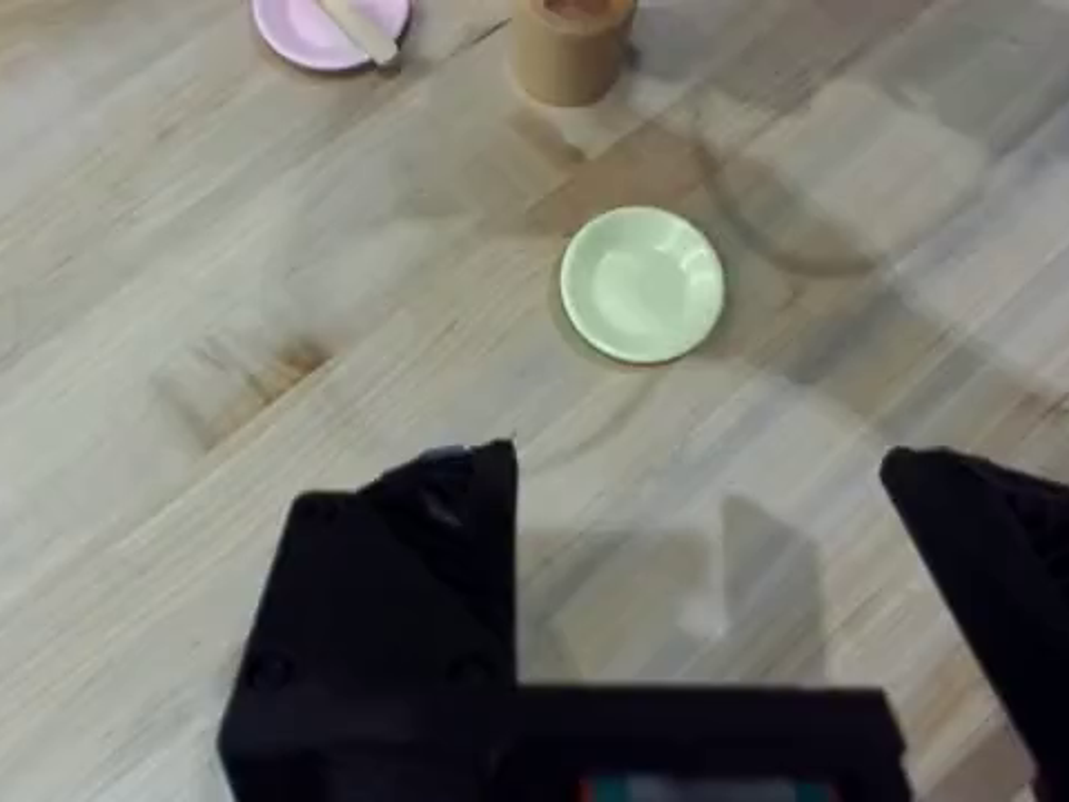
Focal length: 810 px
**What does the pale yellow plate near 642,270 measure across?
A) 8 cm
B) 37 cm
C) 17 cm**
A)

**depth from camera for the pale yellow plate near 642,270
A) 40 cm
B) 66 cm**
A)

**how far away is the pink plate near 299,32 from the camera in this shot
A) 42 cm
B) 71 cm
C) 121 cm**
A)

